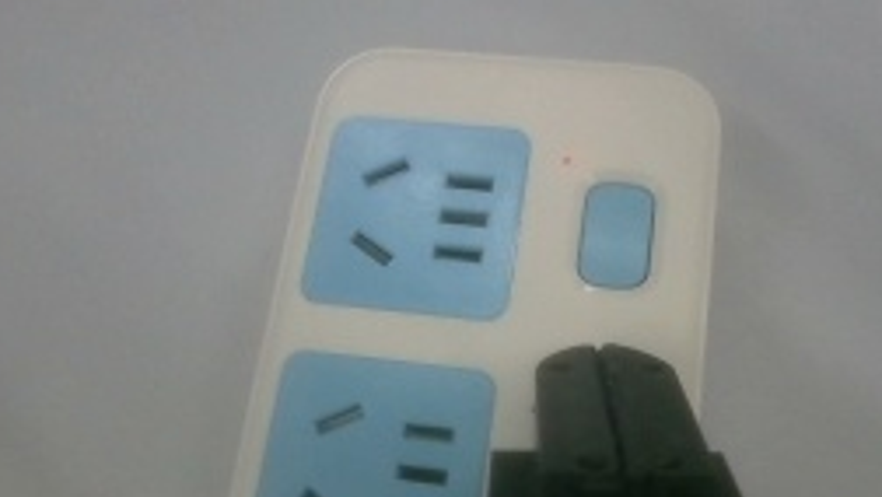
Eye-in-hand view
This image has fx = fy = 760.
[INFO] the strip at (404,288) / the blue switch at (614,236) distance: 3.5 cm.
